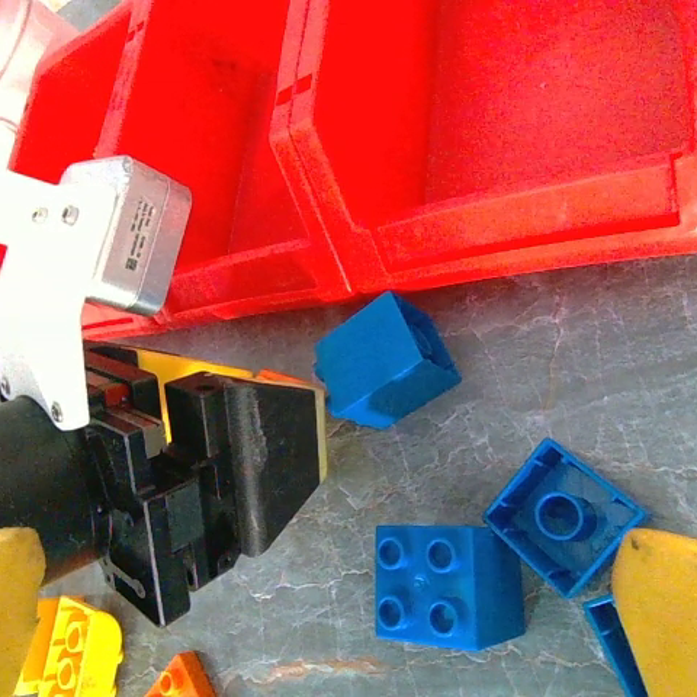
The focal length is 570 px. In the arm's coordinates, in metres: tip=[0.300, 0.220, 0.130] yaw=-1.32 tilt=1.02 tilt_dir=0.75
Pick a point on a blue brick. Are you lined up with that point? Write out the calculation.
Blue brick: at (559, 514)
Going straight down, the gripper lands at: (526, 564)
Error right in the image ~ 0.008 m
Error up in the image ~ 0.015 m
Image right, in the arm's axes = (cos(yaw), sin(yaw)) = (cos(-1.32), sin(-1.32)) = (0.248, -0.969)
Image up, in the arm's axes = (-sin(yaw), cos(yaw)) = (0.969, 0.248)
Move = error right * image right + error up * image up = 0.008 * (0.248, -0.969) + 0.015 * (0.969, 0.248) = (0.017, -0.004) m
Target = tip + move = (0.300, 0.220) + (0.017, -0.004) = (0.317, 0.216) m
Length of the move = sqrt(0.017**2 + (-0.004)**2) = 0.017 m
Lined up (within 0.02 m)? 0.017 < 0.02, so yes
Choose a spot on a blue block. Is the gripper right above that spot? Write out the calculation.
Blue block: at (446, 581)
Going straight down, the gripper lands at: (526, 564)
Error right in the image ~ -0.017 m
Error up in the image ~ -0.004 m
Image right, in the arm's axes = (cos(yaw), sin(yaw)) = (cos(-1.32), sin(-1.32)) = (0.248, -0.969)
Image up, in the arm's axes = (-sin(yaw), cos(yaw)) = (0.969, 0.248)
Move = error right * image right + error up * image up = -0.017 * (0.248, -0.969) + (-0.004) * (0.969, 0.248) = (-0.008, 0.015) m
Target = tip + move = (0.300, 0.220) + (-0.008, 0.015) = (0.292, 0.235) m
Length of the move = sqrt((-0.008)**2 + 0.015**2) = 0.017 m
Lined up (within 0.02 m)? 0.017 < 0.02, so yes
